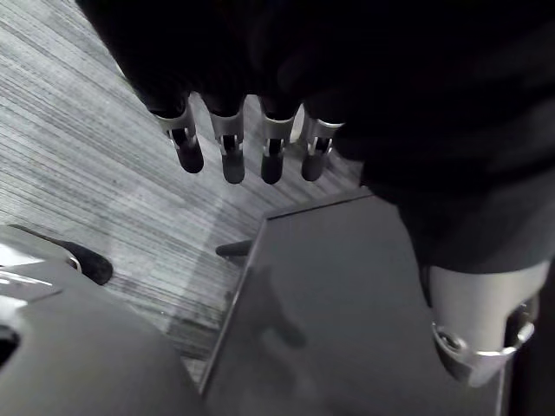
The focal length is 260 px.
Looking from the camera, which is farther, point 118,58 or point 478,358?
point 478,358

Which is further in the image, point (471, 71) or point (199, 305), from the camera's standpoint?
point (199, 305)

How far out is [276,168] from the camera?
0.590ft

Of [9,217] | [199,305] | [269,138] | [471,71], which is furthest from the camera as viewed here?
[199,305]

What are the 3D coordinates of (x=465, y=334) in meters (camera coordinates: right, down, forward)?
(0.059, 0.039, 0.087)

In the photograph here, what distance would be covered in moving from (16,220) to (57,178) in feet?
0.32

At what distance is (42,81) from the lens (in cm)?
49.2

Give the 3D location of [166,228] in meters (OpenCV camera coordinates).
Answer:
(-0.262, 0.026, 0.584)

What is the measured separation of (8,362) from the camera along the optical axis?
83mm

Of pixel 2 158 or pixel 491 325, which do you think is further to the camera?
pixel 2 158

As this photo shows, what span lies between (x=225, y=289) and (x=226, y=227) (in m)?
0.15

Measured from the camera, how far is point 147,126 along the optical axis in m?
0.58

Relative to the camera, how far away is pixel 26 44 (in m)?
0.48

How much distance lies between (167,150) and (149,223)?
17.0cm

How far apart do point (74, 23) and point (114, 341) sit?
0.69 meters

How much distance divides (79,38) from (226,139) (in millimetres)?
614

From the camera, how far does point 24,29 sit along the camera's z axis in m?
0.48

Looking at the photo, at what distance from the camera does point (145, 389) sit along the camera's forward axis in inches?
4.08

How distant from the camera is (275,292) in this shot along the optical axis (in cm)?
37.6

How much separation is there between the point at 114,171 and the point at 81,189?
0.07 m

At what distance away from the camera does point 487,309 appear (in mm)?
77

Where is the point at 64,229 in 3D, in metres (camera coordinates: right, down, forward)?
(-0.421, 0.024, 0.502)

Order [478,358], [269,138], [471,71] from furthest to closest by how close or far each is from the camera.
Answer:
[269,138]
[478,358]
[471,71]
